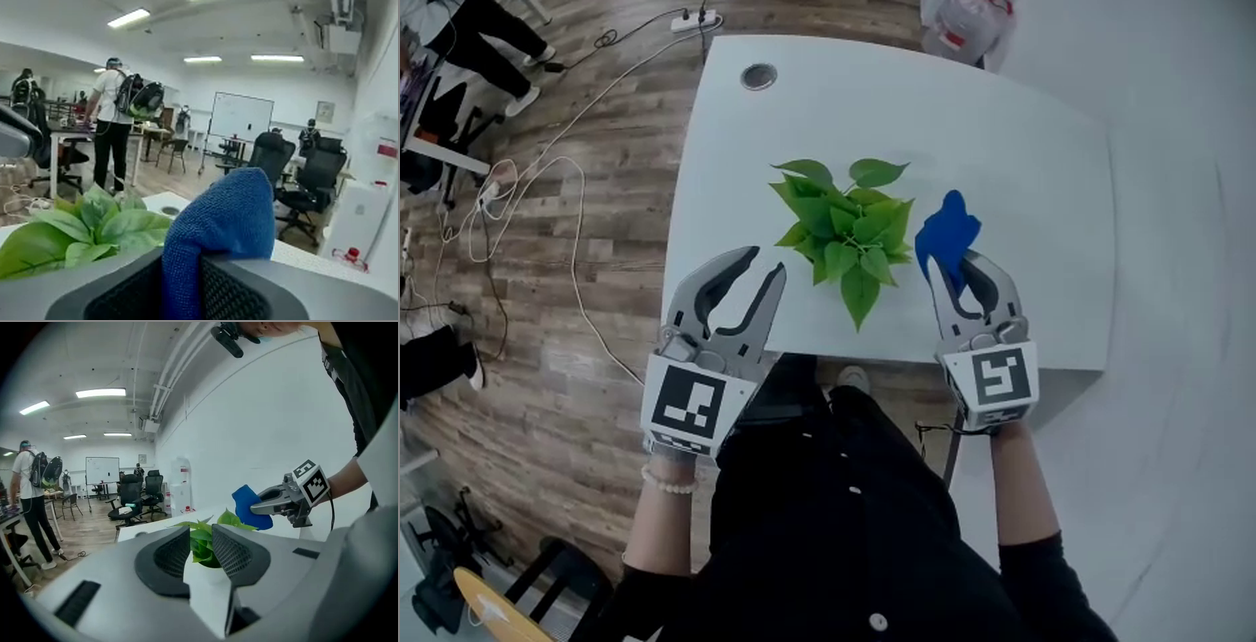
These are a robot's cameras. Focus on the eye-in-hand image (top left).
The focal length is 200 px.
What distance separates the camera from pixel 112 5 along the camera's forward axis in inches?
140.14

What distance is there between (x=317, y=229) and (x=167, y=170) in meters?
2.755

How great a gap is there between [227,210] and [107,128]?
2.138 metres

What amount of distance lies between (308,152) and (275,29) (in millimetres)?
3022

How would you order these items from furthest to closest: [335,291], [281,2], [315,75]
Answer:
[315,75] > [281,2] > [335,291]

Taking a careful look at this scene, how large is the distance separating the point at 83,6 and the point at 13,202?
14.721 ft

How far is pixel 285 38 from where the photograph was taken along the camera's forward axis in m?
3.893

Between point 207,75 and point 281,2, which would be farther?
point 207,75

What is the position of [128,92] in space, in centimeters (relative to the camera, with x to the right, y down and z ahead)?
(-69.7, -65.7, 181.3)

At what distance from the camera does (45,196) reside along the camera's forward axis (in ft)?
5.788

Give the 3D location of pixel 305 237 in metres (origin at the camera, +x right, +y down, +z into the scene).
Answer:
(1.200, 0.884, 2.050)

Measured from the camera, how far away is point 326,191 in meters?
1.810

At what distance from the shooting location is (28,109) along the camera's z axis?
6.828 feet

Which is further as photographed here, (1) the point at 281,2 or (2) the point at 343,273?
(1) the point at 281,2

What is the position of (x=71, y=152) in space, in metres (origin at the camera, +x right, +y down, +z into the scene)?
(-1.381, -0.070, 1.920)

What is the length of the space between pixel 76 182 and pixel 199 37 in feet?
14.833

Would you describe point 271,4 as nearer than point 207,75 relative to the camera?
Yes

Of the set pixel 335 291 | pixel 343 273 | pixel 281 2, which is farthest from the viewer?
pixel 281 2

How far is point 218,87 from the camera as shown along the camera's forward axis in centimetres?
544.1

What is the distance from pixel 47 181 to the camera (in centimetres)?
211.7

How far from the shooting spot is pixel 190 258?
0.088 metres

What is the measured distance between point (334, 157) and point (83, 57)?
5187 mm

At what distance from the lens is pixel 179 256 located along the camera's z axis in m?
0.088
